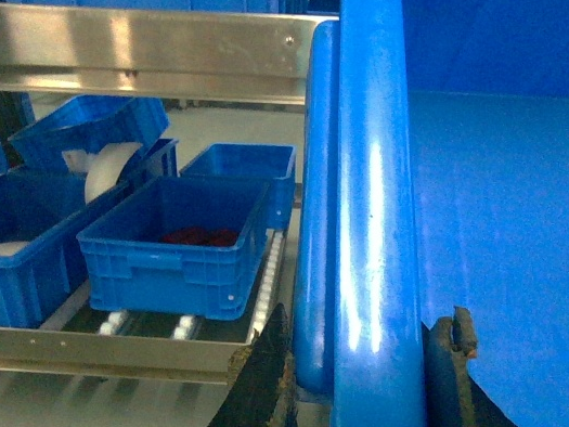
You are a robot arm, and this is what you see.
**Question:** What depth would a depth sensor at the camera report for the grey roller rack @ [114, 326] (cm)? No need to be exact. Just the number.
**Answer:** 89

**Question:** How far is the spot at [72, 166] to the grey roller rack @ [114, 326] (cm)? No need to be exact. Just the number.
**Answer:** 46

**Question:** Which one's further back, the roller shelf @ [114, 348] or the spot at [313, 254]?
**Answer:** roller shelf @ [114, 348]

**Question:** From where this photo was taken, how far away is the spot at [298, 353] (cm)? No need to be exact. Just the number.
**Answer:** 9

**Question:** The roller shelf @ [114, 348] is how far from the spot at [330, 189] (cm)? No need to be exact. Just the number.
**Answer:** 83

**Question:** The spot at [124, 7] from the spot at [313, 254], distance (cm)? No need to be exact. Just the number.
**Answer:** 55

**Question:** From where this photo was taken, how far away is the spot at [330, 189] (cm)? No need to be exact. Just the number.
**Answer:** 10

**Question:** In terms of depth, which comes first from the camera: the spot at [267, 17] or the spot at [541, 401]?
**Answer:** spot at [541, 401]

